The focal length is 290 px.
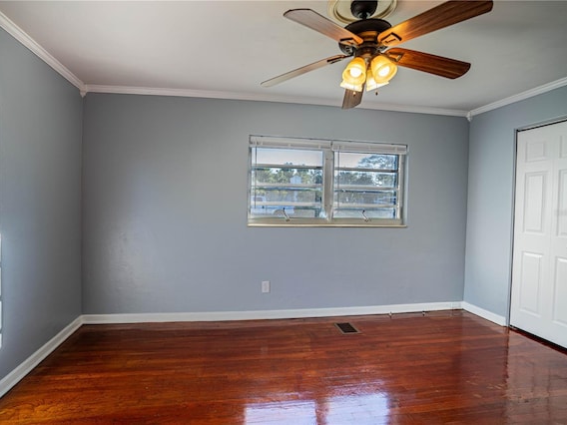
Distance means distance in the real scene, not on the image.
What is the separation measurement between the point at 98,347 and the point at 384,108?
12.0 ft

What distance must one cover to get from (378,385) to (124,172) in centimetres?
284

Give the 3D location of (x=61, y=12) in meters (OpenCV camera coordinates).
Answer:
(-1.30, -1.17, 1.61)

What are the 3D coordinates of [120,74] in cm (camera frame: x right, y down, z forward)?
(-142, -120, 242)

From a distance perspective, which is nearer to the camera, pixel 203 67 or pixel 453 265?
pixel 203 67

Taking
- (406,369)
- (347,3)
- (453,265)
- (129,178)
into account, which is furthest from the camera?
(453,265)

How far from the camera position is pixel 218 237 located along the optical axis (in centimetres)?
293

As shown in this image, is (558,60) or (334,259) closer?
(558,60)

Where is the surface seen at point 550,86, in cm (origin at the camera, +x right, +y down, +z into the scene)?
(237, -113, 267)

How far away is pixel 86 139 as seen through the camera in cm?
269

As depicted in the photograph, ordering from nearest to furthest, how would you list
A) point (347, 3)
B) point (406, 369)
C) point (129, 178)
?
1. point (347, 3)
2. point (406, 369)
3. point (129, 178)

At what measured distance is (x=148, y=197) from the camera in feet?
9.17

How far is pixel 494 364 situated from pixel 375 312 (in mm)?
1140

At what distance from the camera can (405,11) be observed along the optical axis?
5.35ft

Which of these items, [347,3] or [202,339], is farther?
[202,339]

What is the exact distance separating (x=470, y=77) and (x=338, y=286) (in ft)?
7.57

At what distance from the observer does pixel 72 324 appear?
2566 millimetres

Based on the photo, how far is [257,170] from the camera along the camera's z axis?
3043 millimetres

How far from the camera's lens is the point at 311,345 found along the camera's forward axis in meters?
2.54

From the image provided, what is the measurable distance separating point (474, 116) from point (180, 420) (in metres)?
4.05

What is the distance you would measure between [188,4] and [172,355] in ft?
8.05

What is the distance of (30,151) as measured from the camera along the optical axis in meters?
1.97

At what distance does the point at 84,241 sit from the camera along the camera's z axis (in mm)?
2710
